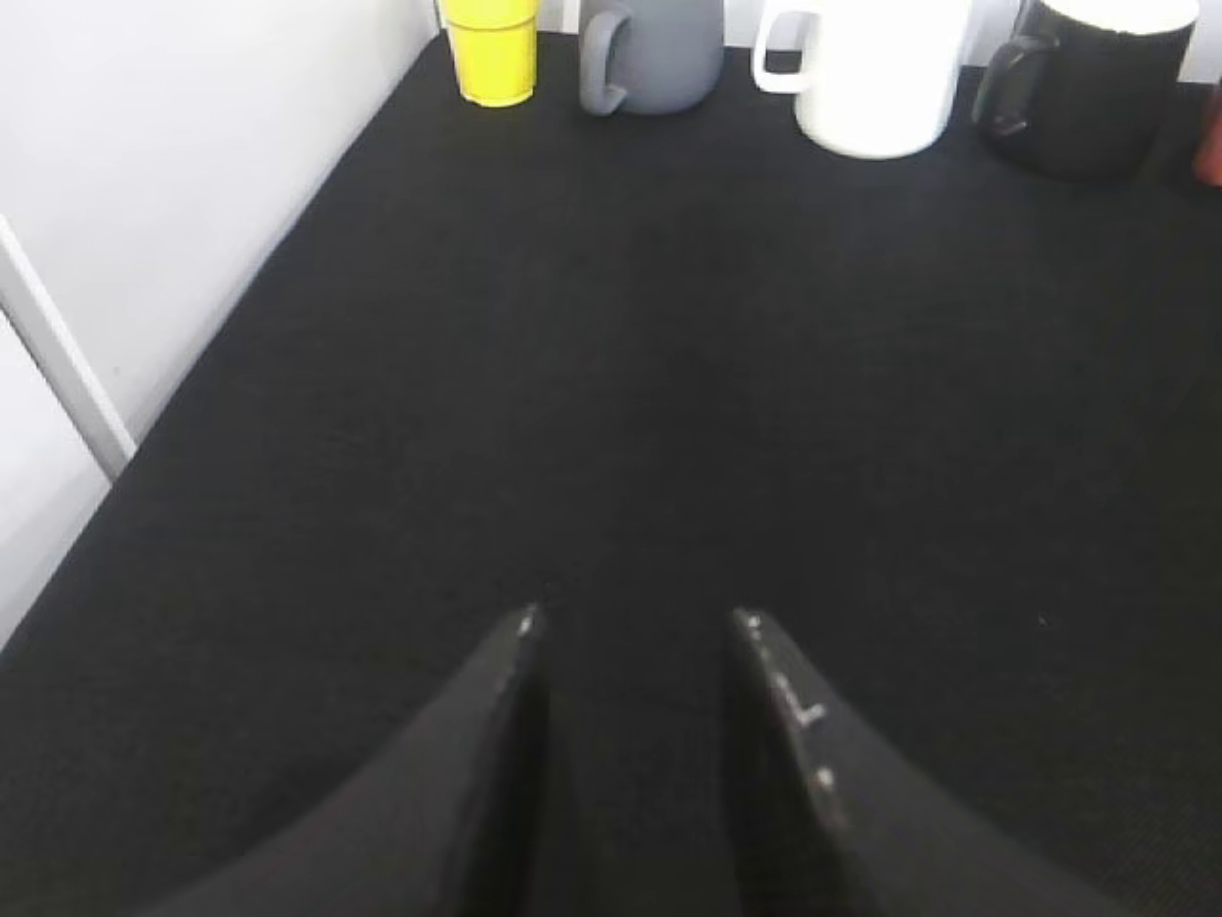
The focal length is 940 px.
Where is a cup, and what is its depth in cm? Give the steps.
Location: (493, 39)
Endpoints: (453, 53), (535, 53)
Span in the image = 535 - 453 = 82 px
Physical span ~ 4.9 cm
Depth = focal length * physical span / span in the image = 940 * 4.9 / 82 = 56.2 cm
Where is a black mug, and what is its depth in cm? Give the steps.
Location: (1075, 94)
Endpoints: (1003, 48), (1168, 103)
Span in the image = sqrt((1168 - 1003)**2 + (103 - 48)**2) = 174 px
Physical span ~ 8.7 cm
Depth = focal length * physical span / span in the image = 940 * 8.7 / 174 = 47.0 cm
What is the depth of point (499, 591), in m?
0.330
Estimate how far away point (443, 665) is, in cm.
31.0
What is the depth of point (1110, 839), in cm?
26.5
